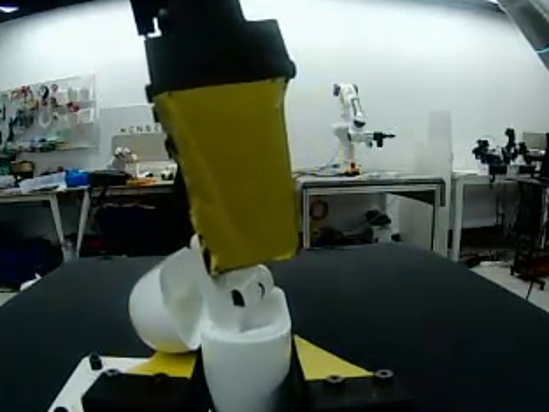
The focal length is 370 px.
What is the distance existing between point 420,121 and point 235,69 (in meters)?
3.394

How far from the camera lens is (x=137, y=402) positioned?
3.04 inches

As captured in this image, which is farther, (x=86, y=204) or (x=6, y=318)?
(x=86, y=204)

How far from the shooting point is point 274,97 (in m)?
0.067

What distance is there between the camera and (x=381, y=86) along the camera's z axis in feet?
10.039

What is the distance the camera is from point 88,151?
9.527 ft

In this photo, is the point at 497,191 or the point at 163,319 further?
the point at 497,191

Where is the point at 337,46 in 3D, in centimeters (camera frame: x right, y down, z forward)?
(56.7, -139.6, 300.9)

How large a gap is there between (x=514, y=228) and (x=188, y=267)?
3.660m

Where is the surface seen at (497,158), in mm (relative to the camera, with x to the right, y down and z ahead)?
(1793, -371, 2573)

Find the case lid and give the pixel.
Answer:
[162, 305]

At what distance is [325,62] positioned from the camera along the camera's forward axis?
301.3cm

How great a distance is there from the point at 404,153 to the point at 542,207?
4.840ft

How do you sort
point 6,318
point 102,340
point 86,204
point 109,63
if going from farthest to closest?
point 109,63
point 86,204
point 6,318
point 102,340

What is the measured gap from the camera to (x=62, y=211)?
276.5 cm

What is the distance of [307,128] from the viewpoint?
3042 mm

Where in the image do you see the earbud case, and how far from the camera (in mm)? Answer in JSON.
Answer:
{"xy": [248, 377], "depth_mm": 102}

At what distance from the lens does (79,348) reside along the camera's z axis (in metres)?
0.322

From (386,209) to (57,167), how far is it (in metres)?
3.002
